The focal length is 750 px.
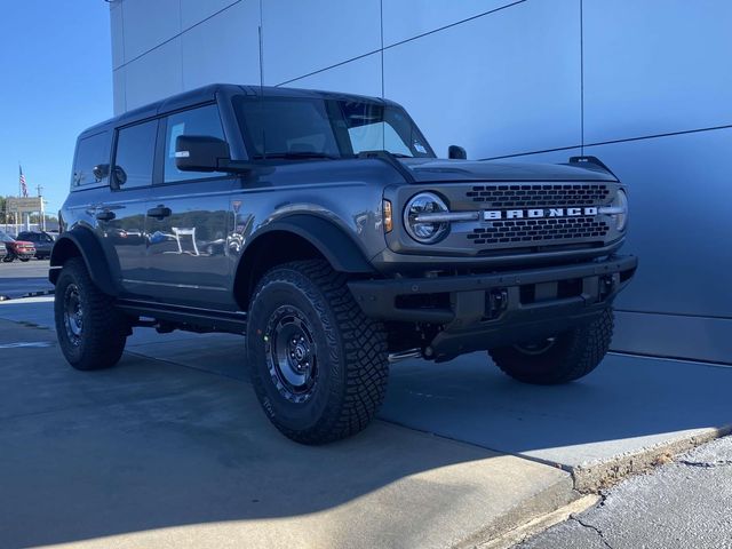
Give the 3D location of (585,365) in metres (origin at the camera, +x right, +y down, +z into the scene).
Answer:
(1.50, 0.62, 5.14)

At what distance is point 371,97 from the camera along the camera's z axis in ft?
19.4

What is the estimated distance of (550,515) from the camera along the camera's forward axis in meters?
3.36

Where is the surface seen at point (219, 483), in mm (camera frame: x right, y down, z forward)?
(-728, 1033, 3715)

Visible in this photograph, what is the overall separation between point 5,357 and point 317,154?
14.6 ft

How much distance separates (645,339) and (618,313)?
366mm

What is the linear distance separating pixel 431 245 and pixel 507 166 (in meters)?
0.76

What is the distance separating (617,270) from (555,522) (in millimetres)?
1683

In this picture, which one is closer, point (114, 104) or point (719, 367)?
point (719, 367)

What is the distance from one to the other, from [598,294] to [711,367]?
2452mm

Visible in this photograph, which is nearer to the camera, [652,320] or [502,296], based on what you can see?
[502,296]

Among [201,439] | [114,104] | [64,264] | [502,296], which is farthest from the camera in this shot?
[114,104]

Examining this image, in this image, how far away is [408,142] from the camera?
19.1ft

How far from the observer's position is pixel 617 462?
3.80 m

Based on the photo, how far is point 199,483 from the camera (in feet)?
12.2

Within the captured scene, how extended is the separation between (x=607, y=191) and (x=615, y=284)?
569mm

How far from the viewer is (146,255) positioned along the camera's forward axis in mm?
5594

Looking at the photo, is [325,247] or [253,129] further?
[253,129]

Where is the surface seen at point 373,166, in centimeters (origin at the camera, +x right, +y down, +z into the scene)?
(4, -56, 387)

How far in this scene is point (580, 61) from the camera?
23.6 ft

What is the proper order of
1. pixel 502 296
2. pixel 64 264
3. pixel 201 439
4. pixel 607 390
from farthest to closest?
1. pixel 64 264
2. pixel 607 390
3. pixel 201 439
4. pixel 502 296

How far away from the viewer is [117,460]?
4.09 m

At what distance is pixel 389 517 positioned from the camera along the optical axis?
3.24 metres
